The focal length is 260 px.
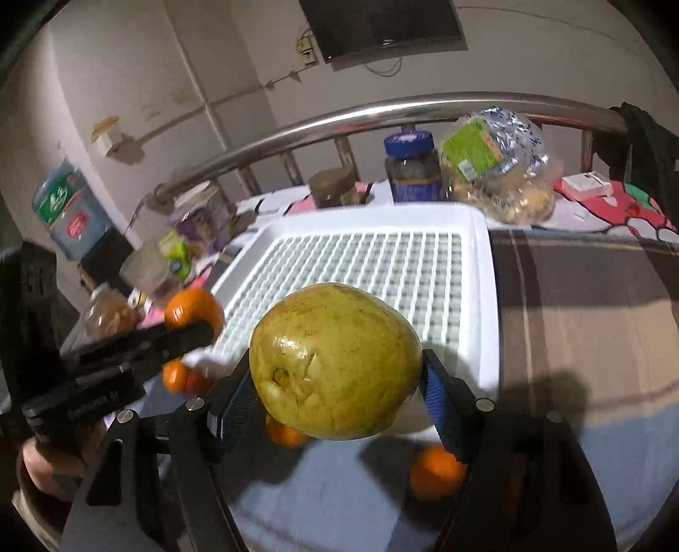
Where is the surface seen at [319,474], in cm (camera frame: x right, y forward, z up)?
(-1.3, 15.8, -14.4)

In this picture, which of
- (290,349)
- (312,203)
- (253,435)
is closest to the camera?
(290,349)

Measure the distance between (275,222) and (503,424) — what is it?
0.391 m

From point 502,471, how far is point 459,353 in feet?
0.493

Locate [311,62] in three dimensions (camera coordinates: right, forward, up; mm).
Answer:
(-153, 1110, 1286)

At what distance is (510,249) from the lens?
0.254 meters

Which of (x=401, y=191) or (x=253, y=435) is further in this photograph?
(x=401, y=191)

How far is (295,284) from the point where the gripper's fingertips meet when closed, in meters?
0.188

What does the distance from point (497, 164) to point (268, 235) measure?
0.342m

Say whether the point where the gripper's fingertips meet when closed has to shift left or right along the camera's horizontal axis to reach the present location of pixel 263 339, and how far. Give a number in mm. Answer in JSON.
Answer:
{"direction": "left", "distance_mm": 29}

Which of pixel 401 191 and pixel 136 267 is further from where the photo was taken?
pixel 136 267

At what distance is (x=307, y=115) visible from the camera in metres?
1.412

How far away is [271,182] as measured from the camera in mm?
1495

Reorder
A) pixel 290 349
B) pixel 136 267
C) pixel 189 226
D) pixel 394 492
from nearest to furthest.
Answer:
pixel 290 349, pixel 394 492, pixel 136 267, pixel 189 226

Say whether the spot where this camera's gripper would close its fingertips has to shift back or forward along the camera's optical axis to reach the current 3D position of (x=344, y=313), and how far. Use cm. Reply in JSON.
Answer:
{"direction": "back", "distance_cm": 3.5}

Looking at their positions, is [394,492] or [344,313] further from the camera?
[394,492]

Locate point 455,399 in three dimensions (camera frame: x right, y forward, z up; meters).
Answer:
(0.041, 0.079, -0.041)

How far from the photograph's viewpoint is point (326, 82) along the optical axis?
1.210 meters

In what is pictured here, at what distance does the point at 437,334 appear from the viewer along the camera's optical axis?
0.669ft

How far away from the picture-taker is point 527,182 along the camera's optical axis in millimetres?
253

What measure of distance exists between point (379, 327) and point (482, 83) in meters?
1.550

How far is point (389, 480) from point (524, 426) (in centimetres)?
12.7

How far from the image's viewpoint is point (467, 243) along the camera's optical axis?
0.870 ft

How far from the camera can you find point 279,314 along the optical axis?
98 millimetres

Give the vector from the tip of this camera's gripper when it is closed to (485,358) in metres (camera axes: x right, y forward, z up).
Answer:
(0.100, 0.024, -0.014)

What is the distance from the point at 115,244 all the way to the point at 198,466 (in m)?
1.139

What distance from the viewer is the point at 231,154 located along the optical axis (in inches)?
22.86
